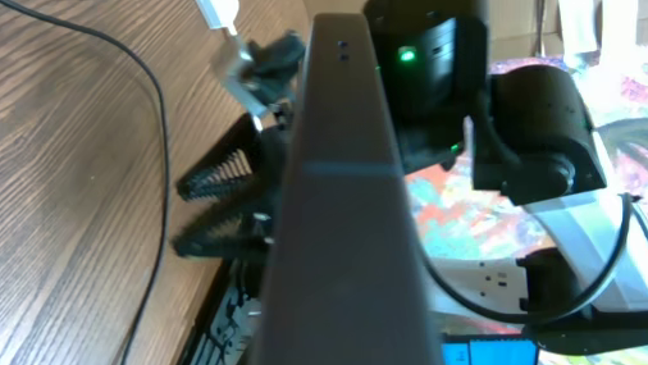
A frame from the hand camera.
Identify the one closer to the camera: pixel <404, 13> or the white strip @ <620, 3>.
A. the white strip @ <620, 3>
B. pixel <404, 13>
Answer: B.
Is pixel <615, 155> nearer the camera than pixel <114, 14>, or is it the reverse?
A. pixel <615, 155>
B. pixel <114, 14>
Answer: B.
How far off is pixel <483, 255> from whoever took this picture?
A. 10.872 m
B. 1.180 m
C. 5.186 m
D. 2.473 m
Answer: B.
Which is the more distant of pixel <201, 227> and pixel <162, 119>?
A. pixel <201, 227>
B. pixel <162, 119>
Answer: B.
Next, the distance between the white strip @ <620, 3> and pixel <114, 14>.
A. 0.389 m
B. 0.817 m
Answer: B.
Please report the distance between the lens and pixel <177, 24>.
A. 0.471 m
B. 0.821 m
Answer: A.
Let me check the distance from pixel <177, 24> to pixel <162, 119>.
A. 0.117 m
B. 0.172 m
Answer: A.
